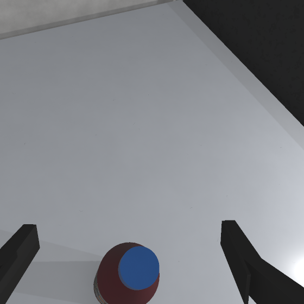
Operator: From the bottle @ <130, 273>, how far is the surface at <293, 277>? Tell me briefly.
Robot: I'd say 332 millimeters.
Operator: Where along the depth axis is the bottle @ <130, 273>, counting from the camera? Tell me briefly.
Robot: The camera is 201 millimeters from the bottle @ <130, 273>.
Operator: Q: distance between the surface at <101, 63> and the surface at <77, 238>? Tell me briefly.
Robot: Estimated: 341 millimeters.
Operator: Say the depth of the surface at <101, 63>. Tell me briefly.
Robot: I'd say 546 millimeters.
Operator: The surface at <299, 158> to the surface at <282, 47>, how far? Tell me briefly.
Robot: I'd say 234 millimeters.
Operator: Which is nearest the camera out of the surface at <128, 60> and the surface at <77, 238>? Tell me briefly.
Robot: The closer one is the surface at <77, 238>.
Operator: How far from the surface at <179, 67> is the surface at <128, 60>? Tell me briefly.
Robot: Just about 110 millimeters.
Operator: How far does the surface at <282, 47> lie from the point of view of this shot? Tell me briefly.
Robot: The surface at <282, 47> sits about 572 millimeters away.
